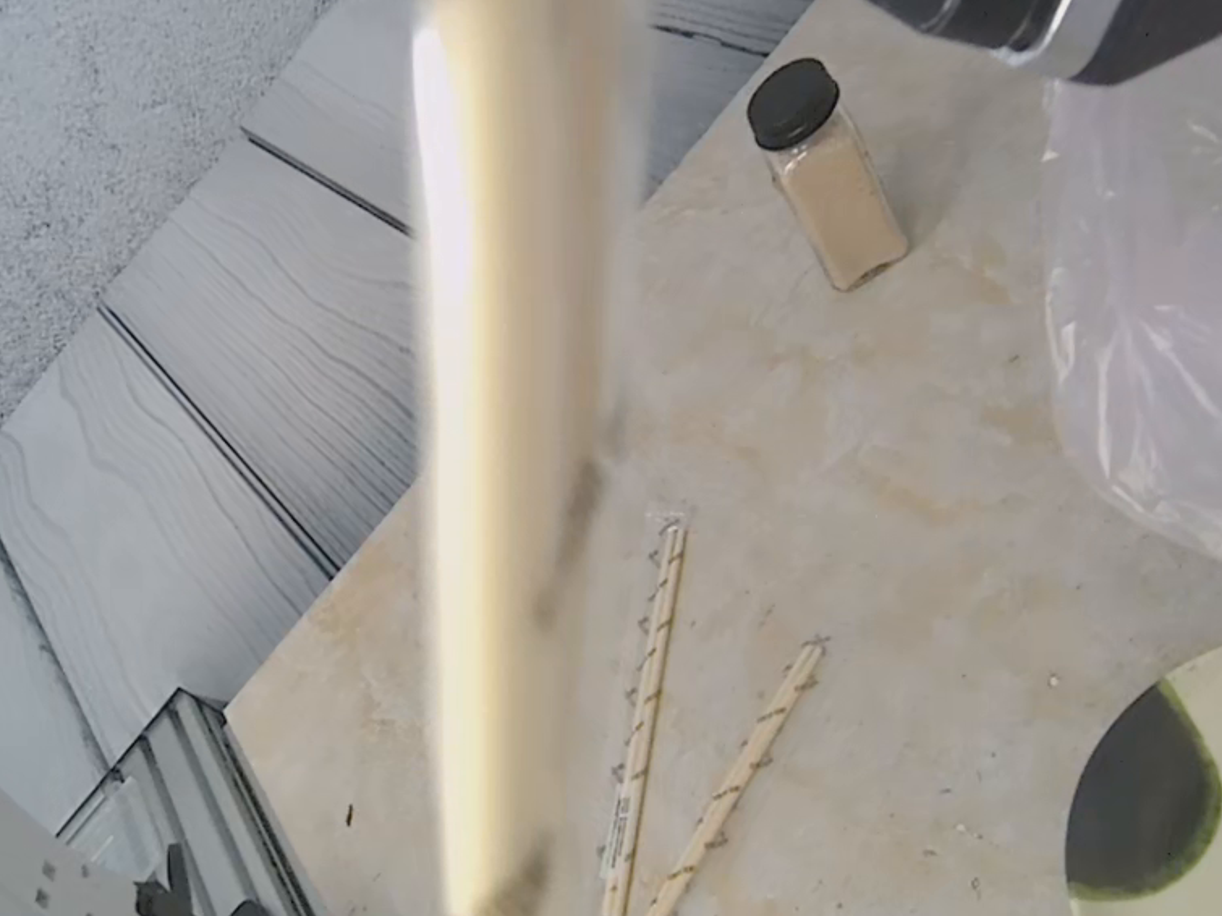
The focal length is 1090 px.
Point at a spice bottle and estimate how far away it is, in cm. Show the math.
Pixel: (800, 130)
Edge pixels: (775, 68), (874, 273)
Size in pixels = sqrt((874 - 775)^2 + (273 - 68)^2) = 228 px
Real size ≈ 11.0 cm
Distance from the camera = focal length * real size / size in pixels = 1090 * 11.0 / 228 = 52.6 cm
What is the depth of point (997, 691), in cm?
42.0
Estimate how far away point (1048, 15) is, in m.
0.15
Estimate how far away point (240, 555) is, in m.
0.73
